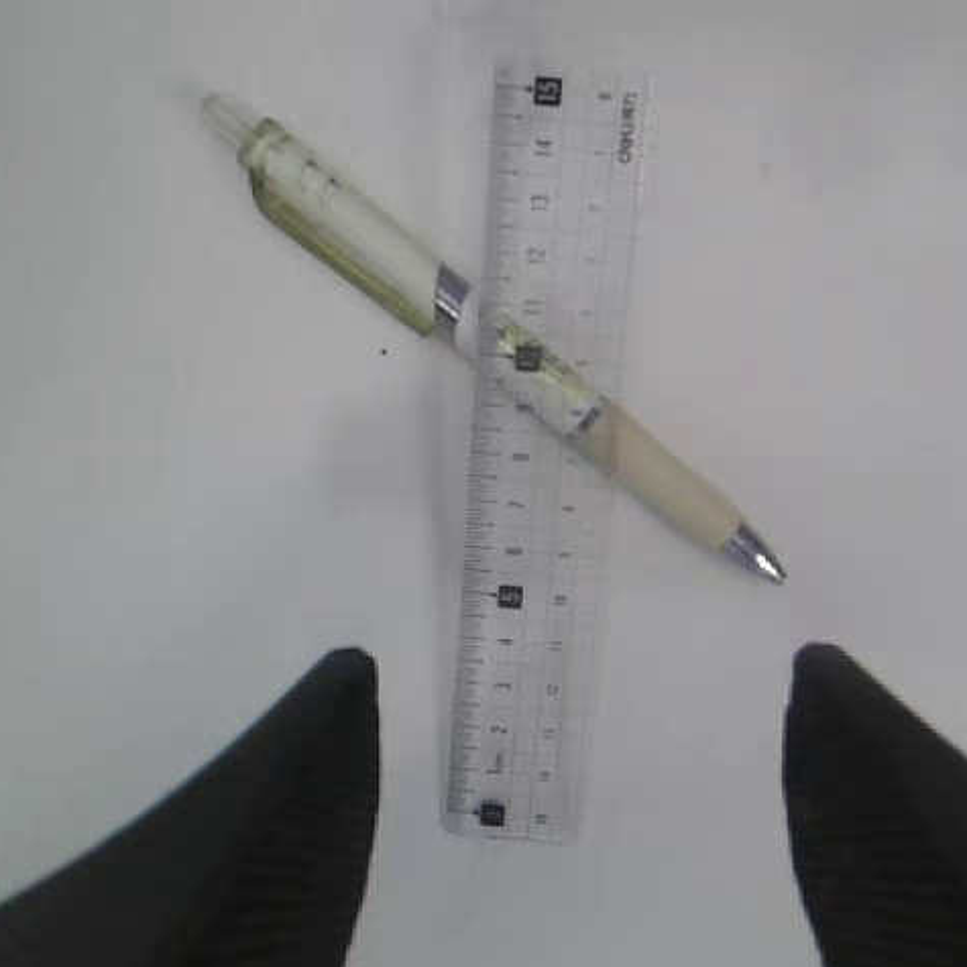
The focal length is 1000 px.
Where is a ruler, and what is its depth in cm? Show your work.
Position in the image: (569, 127)
Opposite edges: (518, 838), (572, 73)
Apparent span = √((572 − 518)² + (838 − 73)²) = 767 px
Real span ≈ 16.2 cm
Distance = focal length × real span / apparent span = 1000 × 16.2 / 767 = 21.1 cm
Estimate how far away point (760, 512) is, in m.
0.216
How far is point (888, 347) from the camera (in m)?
0.213
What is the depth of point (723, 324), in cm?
21.0
